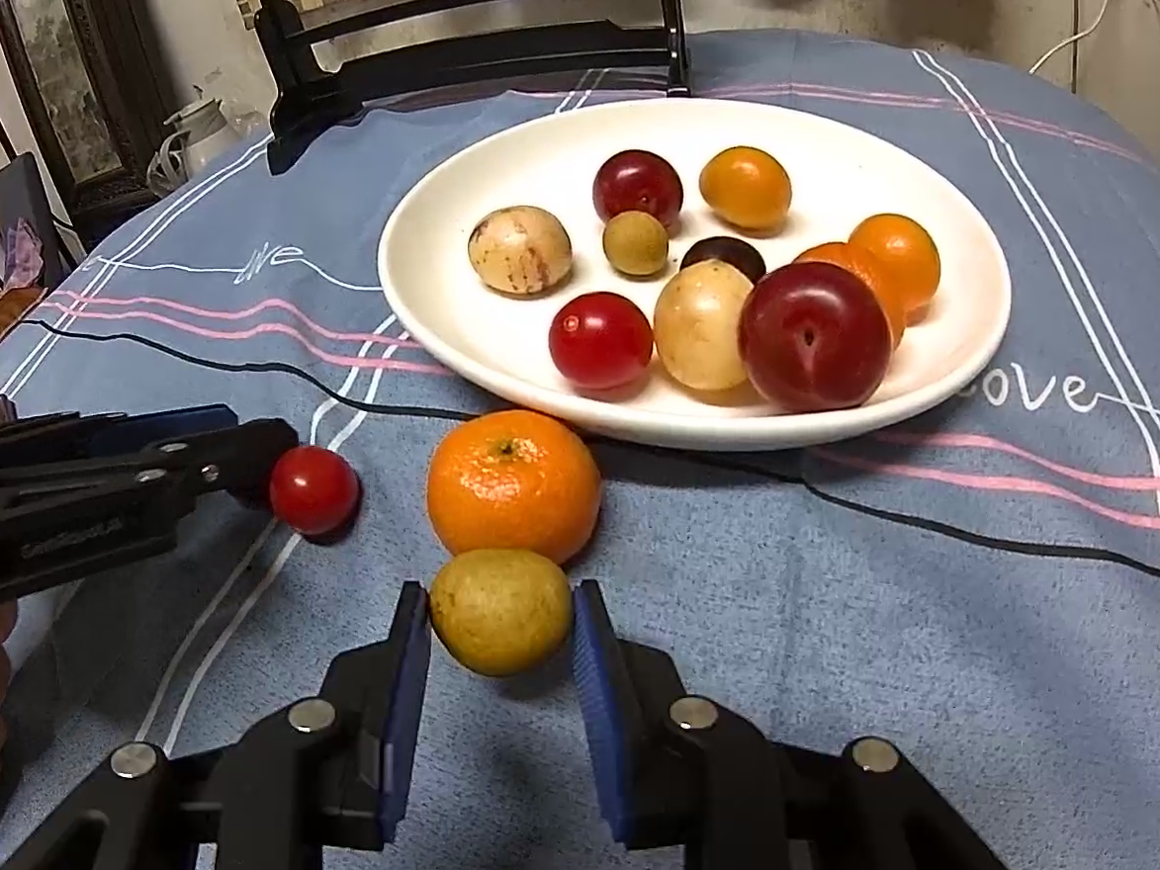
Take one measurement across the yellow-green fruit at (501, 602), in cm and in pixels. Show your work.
Actual size ≈ 2.6 cm
Edges: (495, 548), (511, 676)
Apparent size = sqrt((511 - 495)^2 + (676 - 548)^2) = 129 px
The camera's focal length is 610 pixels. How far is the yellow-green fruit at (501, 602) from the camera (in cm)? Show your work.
Distance = focal length * actual size / apparent size = 610 * 2.6 / 129 = 12.3 cm
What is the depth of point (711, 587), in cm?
14.6
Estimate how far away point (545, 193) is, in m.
0.288
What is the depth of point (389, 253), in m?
0.223
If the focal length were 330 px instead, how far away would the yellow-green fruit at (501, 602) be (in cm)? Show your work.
Distance = focal length * actual size / apparent size = 330 * 2.6 / 129 = 6.7 cm
